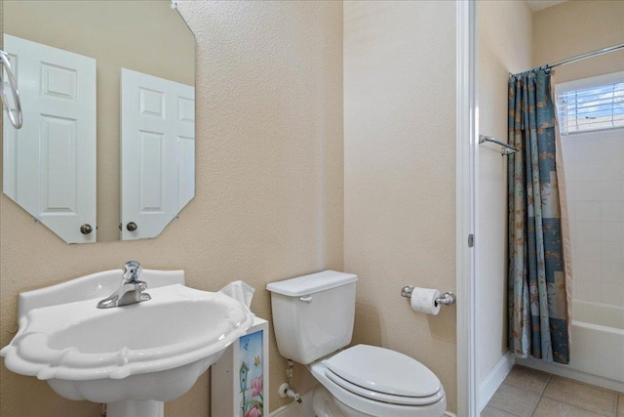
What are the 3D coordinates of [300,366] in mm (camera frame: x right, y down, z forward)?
(-57, 805, 1670)

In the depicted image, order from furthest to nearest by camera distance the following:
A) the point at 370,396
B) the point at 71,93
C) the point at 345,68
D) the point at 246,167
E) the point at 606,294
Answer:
the point at 606,294
the point at 345,68
the point at 246,167
the point at 370,396
the point at 71,93

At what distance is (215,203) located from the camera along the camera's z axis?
4.42 ft

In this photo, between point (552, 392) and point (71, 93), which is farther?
point (552, 392)

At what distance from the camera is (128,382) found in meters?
0.64

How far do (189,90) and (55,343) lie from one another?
92 centimetres

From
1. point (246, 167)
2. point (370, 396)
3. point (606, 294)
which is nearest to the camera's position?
point (370, 396)

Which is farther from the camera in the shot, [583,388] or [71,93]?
[583,388]

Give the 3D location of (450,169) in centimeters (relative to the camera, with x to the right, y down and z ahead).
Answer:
(66, -19, 157)

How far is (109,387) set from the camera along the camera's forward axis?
0.63m

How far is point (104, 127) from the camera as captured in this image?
3.51ft

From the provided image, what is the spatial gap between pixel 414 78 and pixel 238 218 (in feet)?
3.74

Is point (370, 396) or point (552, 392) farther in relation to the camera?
point (552, 392)

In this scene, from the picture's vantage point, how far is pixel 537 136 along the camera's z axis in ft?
7.16

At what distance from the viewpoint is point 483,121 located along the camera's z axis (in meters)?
1.93

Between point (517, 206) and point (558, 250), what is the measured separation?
37 centimetres

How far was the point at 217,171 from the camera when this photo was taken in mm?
1354

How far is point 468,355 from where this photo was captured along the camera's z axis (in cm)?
149

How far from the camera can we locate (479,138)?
1.72m

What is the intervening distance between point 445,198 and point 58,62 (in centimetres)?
157

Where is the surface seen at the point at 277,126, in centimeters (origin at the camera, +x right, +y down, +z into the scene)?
(-17, -40, 159)

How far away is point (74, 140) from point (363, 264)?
1.44 metres

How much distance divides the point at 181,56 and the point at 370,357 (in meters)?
1.46
